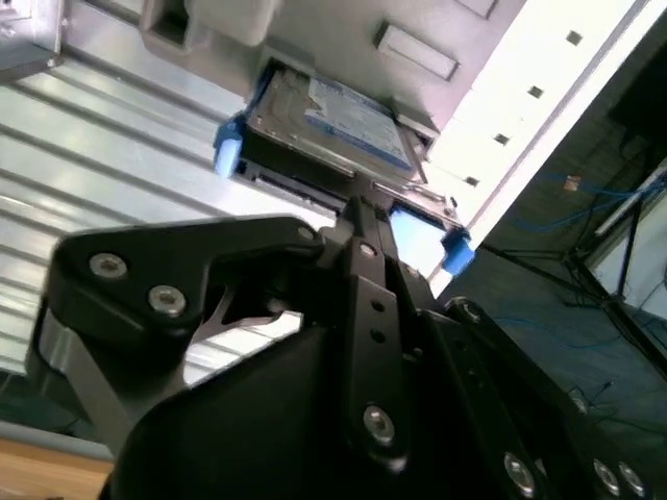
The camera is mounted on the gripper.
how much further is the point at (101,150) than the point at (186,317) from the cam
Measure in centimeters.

24.9 cm

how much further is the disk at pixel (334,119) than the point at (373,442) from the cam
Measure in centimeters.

14.6 cm

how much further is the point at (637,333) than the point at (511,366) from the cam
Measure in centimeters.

90.2 cm

